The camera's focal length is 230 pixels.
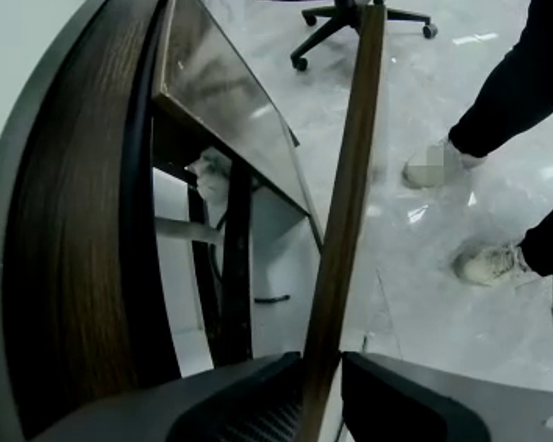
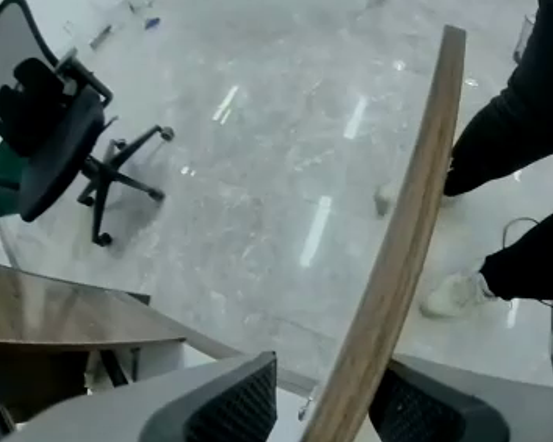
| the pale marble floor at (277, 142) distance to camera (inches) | 39.8 |
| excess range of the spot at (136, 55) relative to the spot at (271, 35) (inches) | 24.2 |
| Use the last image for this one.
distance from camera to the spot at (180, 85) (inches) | 56.6 |
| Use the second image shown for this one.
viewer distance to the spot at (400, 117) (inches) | 34.4 |
